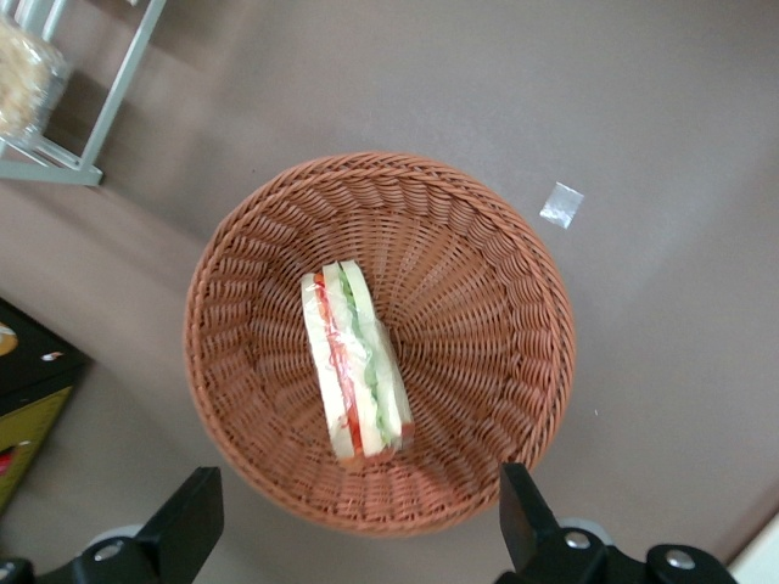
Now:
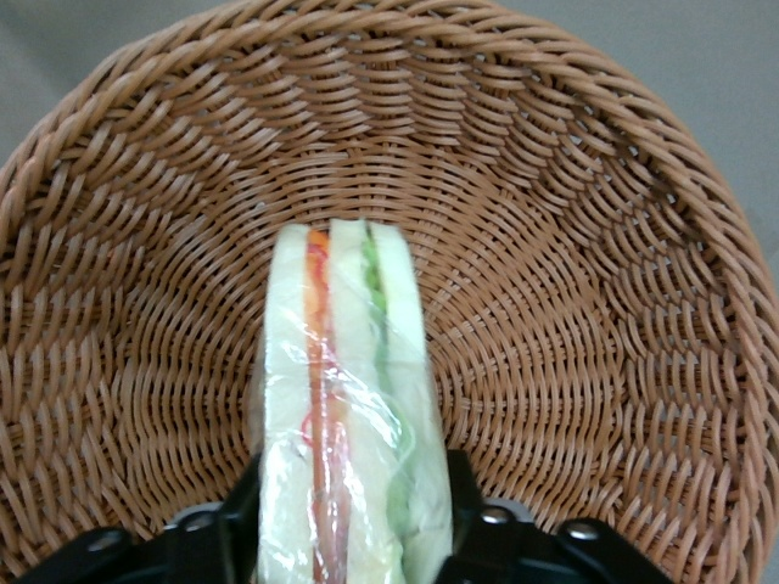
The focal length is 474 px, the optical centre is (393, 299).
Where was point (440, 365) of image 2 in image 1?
[407, 316]
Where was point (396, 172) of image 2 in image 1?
[358, 227]
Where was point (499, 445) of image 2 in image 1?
[449, 349]
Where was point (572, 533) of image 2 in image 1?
on the gripper
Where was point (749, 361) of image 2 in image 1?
[537, 279]
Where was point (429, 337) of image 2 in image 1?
[400, 304]
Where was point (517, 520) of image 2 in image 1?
on the gripper
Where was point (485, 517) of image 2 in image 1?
on the gripper
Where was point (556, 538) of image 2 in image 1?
on the gripper
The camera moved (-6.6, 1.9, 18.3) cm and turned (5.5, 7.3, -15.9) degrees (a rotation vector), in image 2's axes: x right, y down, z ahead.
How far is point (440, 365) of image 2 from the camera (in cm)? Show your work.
Match in image 1: (407, 316)
Lens distortion: small
With the camera's turn undone = (407, 316) rotated by (-5.5, -7.3, 15.9) degrees = (335, 356)
Parallax in x = 335 - 440 = -105 px
Pixels from centre = 335 - 393 = -58 px
Depth = (focal length * move right - pixels from centre * move ahead) / parallax = (474 * (-6.6) - (-58) * 18.3) / (-105) = (-3128.4 - (-1061.4)) / (-105) = -2067 / (-105) = 19.7 cm
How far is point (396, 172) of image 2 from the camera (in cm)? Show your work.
Match in image 1: (358, 227)
Lens distortion: small
With the camera's turn undone = (358, 227) rotated by (-5.5, -7.3, 15.9) degrees = (313, 257)
Parallax in y = 257 - 172 = 85 px
Pixels from centre = 257 - 299 = -42 px
Depth = (focal length * move down - pixels from centre * move ahead) / parallax = (474 * 1.9 - (-42) * 18.3) / 85 = (900.6 - (-768.6)) / 85 = 1669.2 / 85 = 19.6 cm
